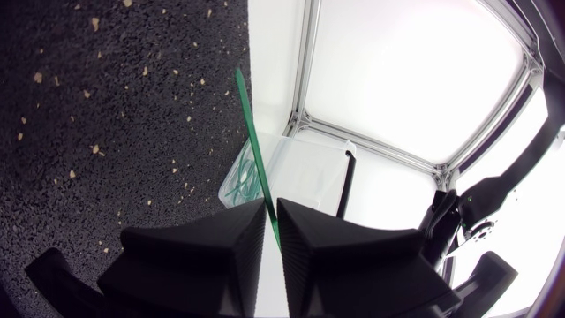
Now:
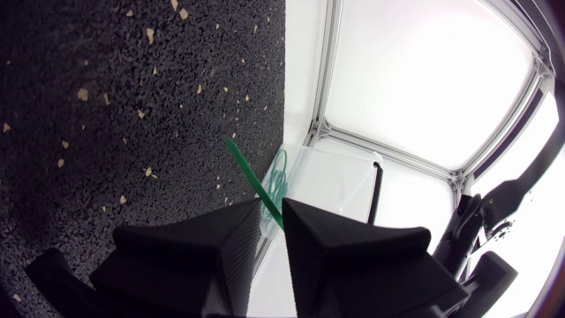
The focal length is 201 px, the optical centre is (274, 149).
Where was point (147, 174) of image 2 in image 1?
[95, 151]
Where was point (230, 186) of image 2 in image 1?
[190, 172]
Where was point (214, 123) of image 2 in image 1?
[165, 105]
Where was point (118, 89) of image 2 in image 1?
[67, 72]
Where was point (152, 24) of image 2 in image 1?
[97, 13]
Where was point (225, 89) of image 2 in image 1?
[175, 72]
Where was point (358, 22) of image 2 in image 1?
[338, 12]
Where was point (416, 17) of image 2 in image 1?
[398, 7]
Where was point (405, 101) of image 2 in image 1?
[387, 92]
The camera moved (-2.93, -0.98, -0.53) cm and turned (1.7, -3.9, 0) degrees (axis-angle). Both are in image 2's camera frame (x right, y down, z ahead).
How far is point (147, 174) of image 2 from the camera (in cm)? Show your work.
Match in image 1: (95, 151)
Lens distortion: too large to triangulate
Depth ≈ 9.4 cm
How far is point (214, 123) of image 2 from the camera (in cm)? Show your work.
Match in image 1: (165, 105)
Lens distortion: too large to triangulate
Depth ≈ 14.5 cm
